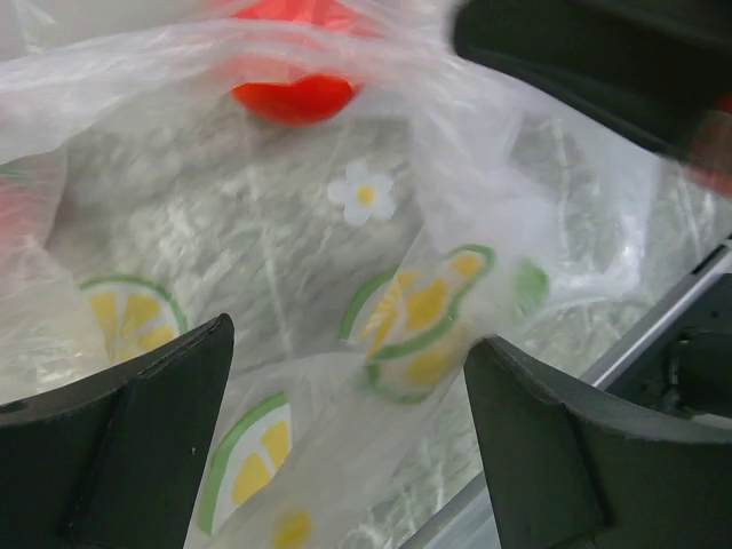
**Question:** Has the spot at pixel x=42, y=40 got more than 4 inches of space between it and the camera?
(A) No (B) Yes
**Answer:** (B)

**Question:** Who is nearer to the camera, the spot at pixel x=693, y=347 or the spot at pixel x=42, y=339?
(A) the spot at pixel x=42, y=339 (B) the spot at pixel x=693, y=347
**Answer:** (A)

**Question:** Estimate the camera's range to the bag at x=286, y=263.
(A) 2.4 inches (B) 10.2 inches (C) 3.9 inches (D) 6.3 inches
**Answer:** (B)

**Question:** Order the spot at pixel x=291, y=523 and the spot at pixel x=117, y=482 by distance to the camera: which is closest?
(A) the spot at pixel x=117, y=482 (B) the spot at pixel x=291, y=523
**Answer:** (A)

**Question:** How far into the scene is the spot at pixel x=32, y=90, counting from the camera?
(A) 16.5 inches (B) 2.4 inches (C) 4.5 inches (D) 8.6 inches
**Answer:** (D)

